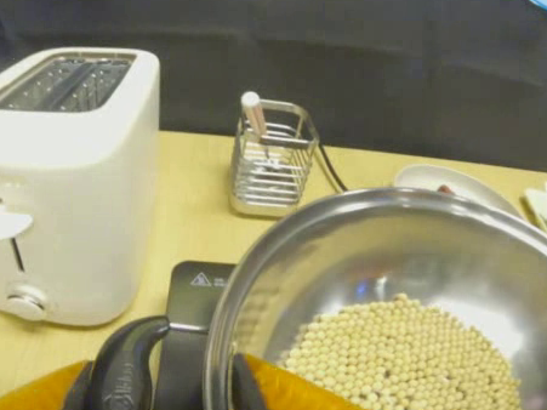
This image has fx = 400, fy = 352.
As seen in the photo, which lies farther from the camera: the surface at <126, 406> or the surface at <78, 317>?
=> The surface at <78, 317>
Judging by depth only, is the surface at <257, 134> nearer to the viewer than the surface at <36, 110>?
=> No
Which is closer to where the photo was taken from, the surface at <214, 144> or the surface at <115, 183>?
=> The surface at <115, 183>
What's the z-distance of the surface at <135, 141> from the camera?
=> 23.1 cm
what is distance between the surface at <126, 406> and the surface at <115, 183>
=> 13.9 cm
